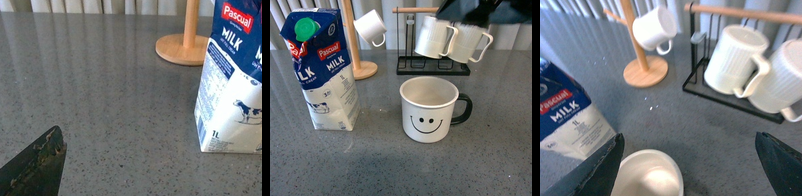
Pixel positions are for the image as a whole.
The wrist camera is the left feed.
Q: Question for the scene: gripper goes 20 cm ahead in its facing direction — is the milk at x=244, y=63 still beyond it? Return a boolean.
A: false
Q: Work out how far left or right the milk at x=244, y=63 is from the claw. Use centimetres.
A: For the fingers to line up with the milk at x=244, y=63, the hand should shift 7.7 cm right.
